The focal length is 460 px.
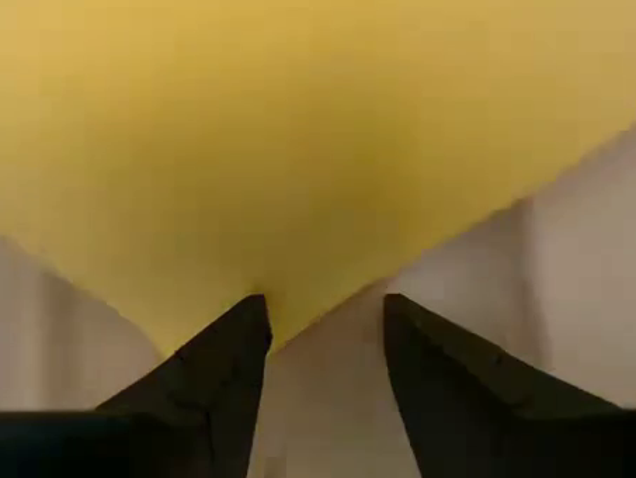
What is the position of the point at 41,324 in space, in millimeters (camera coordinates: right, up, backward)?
(-74, -23, -117)

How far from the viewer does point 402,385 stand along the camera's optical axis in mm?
93

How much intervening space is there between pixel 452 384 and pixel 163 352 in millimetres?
80

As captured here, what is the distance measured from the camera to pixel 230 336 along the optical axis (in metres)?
0.079

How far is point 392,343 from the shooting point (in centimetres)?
9.8

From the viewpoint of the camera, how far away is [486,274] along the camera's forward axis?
0.110m

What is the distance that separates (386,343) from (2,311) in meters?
0.101

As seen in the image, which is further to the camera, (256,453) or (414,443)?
(256,453)

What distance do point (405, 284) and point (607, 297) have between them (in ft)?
0.147

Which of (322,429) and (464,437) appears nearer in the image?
(464,437)

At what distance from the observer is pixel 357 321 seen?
117mm

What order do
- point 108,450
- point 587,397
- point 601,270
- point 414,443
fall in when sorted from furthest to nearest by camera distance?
point 601,270 > point 414,443 > point 587,397 > point 108,450

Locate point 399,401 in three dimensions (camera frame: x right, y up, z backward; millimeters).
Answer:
(16, -33, -94)

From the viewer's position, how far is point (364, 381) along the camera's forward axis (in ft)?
0.364

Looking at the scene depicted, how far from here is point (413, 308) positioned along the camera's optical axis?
97 millimetres

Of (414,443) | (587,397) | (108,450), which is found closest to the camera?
(108,450)

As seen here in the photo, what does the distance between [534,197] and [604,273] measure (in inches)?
1.04

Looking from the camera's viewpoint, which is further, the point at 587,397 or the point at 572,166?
the point at 572,166

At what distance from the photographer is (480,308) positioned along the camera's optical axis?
0.358 feet

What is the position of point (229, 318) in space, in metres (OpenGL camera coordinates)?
(-0.017, -0.015, -0.088)

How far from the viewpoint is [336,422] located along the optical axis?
11.0 centimetres

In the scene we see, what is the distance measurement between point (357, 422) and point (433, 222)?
5.4cm
